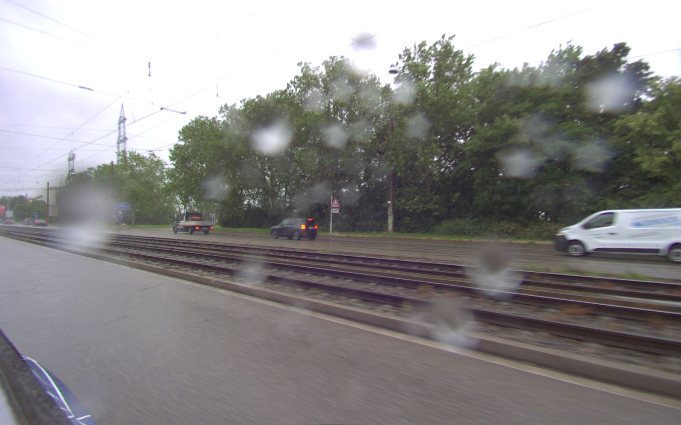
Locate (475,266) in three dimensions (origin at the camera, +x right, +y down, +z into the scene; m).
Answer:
(3.68, 1.40, 9.26)

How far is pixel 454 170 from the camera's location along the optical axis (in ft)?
99.9

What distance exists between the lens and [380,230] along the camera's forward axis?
32.3 m

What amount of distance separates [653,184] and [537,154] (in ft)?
22.0

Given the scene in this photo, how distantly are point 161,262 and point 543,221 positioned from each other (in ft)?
72.7

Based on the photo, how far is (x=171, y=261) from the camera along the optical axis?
35.1ft

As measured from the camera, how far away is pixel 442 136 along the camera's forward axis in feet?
92.5

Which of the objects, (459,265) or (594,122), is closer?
(459,265)

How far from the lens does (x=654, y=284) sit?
6978 millimetres

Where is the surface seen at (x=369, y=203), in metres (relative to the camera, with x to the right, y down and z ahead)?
(3.17, -0.66, 32.59)

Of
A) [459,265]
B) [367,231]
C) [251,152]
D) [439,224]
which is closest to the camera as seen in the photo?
[459,265]

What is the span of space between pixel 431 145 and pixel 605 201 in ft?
36.8

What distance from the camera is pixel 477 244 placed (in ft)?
67.0

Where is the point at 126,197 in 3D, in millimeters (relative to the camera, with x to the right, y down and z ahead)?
(-37350, -2381, 63304)

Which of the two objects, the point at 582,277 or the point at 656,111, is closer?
the point at 582,277

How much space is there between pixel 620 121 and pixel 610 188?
4.36m

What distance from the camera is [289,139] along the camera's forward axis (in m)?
35.4

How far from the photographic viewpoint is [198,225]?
3658cm

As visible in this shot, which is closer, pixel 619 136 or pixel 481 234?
pixel 619 136

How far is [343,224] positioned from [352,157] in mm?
7747

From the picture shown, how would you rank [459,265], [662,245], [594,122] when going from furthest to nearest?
[594,122]
[662,245]
[459,265]

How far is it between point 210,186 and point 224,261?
129 feet

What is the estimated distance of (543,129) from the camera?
819 inches
